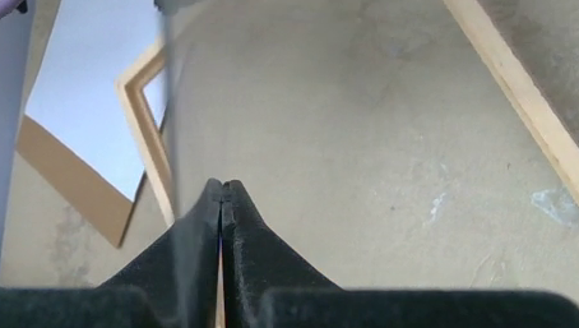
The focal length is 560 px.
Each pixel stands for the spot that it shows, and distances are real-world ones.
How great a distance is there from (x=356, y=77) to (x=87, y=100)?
402mm

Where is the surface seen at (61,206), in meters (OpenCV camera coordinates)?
(-0.313, 0.058, 0.734)

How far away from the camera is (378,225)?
18.35 inches

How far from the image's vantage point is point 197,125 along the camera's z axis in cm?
59.3

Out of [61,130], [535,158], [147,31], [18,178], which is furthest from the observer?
[18,178]

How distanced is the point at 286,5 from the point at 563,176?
0.28 m

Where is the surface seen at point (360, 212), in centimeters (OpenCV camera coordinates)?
(5.7, 4.0, 47.6)

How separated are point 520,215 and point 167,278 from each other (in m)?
0.37

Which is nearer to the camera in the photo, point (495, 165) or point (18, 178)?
point (495, 165)

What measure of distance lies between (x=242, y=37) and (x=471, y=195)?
0.898 ft

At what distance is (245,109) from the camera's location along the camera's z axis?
556 millimetres

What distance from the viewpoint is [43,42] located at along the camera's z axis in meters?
0.80

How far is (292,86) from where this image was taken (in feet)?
1.72

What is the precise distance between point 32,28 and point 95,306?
35.78 inches

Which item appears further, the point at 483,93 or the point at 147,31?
the point at 147,31

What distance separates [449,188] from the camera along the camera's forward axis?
43.5cm

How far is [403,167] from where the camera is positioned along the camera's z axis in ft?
1.50

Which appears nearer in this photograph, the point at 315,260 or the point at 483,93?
the point at 483,93

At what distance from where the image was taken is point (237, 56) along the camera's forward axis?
22.23 inches

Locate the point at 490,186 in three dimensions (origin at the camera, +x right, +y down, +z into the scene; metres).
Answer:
(0.143, 0.016, 0.418)

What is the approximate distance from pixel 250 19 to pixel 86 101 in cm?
29.1

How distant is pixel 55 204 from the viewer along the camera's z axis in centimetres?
74.2

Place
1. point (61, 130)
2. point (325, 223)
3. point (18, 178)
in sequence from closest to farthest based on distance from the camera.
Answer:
point (325, 223), point (61, 130), point (18, 178)
